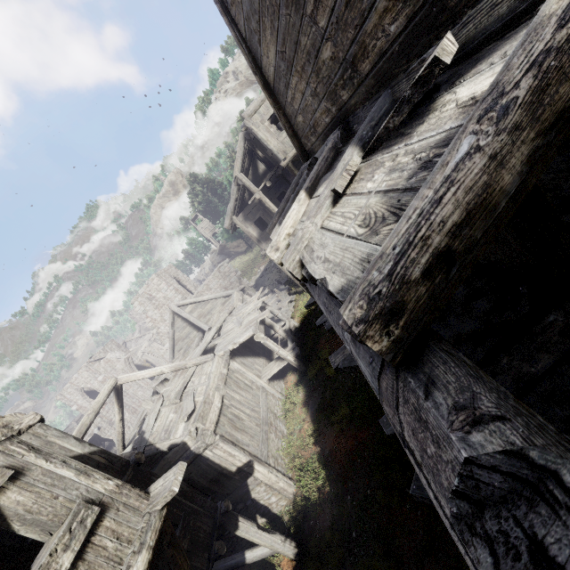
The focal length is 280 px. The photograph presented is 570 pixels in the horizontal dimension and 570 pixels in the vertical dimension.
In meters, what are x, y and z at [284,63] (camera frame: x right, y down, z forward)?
(-0.01, -3.80, 4.90)

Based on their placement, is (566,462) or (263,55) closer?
(566,462)

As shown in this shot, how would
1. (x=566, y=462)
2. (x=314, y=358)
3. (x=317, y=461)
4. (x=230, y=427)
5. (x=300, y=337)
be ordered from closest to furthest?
(x=566, y=462) → (x=317, y=461) → (x=230, y=427) → (x=314, y=358) → (x=300, y=337)

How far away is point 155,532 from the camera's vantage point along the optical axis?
428 centimetres

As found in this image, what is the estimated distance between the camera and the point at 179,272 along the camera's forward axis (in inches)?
1391

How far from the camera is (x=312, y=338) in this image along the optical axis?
653 inches

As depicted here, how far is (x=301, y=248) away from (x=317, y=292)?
2.06ft

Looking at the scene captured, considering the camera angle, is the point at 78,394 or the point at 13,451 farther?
the point at 78,394

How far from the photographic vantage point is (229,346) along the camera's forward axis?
14.7 m

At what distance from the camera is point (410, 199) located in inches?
69.7

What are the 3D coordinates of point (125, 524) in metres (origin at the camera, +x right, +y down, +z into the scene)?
(-2.37, 3.54, 4.22)

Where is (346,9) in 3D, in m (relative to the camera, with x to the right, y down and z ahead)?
(0.62, -2.77, 2.87)

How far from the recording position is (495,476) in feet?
2.96

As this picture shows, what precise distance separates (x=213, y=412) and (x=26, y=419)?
6065 millimetres

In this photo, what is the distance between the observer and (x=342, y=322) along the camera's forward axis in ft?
5.83

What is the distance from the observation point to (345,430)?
32.5 feet

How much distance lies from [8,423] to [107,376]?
3378 centimetres

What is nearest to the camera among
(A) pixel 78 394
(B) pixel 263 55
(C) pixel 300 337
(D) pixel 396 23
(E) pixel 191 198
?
(D) pixel 396 23

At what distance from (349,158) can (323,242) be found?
118 cm

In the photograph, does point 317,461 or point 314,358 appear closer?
point 317,461

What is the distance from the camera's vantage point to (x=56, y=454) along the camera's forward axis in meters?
4.32

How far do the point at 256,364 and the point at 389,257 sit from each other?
1599 cm

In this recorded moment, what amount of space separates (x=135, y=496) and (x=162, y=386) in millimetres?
12115
